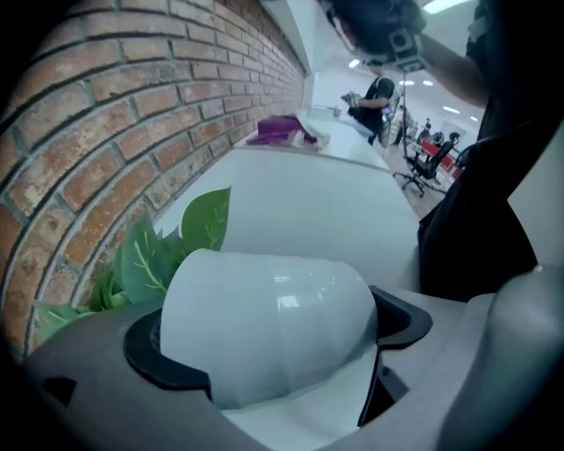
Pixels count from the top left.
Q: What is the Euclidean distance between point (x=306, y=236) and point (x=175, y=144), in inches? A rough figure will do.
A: Around 15 inches.
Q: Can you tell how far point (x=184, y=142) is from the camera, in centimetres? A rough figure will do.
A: About 27 centimetres from the camera.
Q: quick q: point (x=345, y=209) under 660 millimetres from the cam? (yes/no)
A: yes
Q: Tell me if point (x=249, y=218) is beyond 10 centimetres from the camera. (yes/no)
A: yes
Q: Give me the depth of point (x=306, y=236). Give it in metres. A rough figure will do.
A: That's 0.24 metres.
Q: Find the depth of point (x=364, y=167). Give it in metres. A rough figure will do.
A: 0.40 metres or so.
